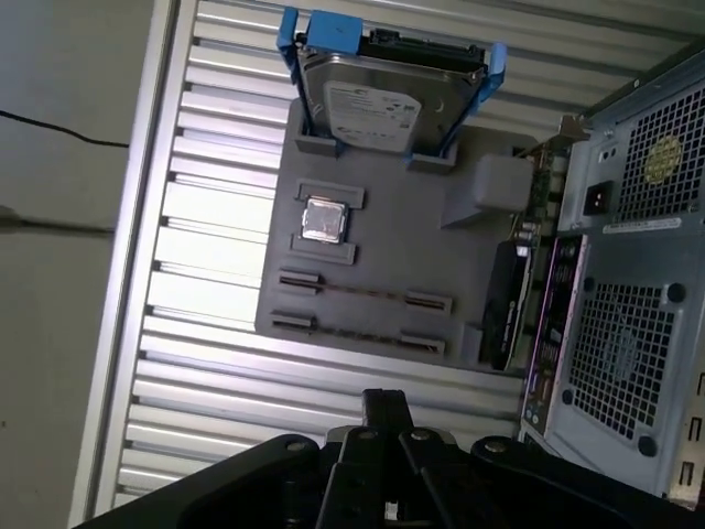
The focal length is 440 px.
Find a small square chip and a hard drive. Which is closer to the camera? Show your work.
Small square chip: at (324, 217), depth ≈ 35.9 cm
Hard drive: at (380, 90), depth ≈ 25.1 cm
Compare the depths: 25.1 < 35.9
Closer: hard drive
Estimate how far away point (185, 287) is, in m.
0.378
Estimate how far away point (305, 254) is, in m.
0.362
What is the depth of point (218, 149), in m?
0.377
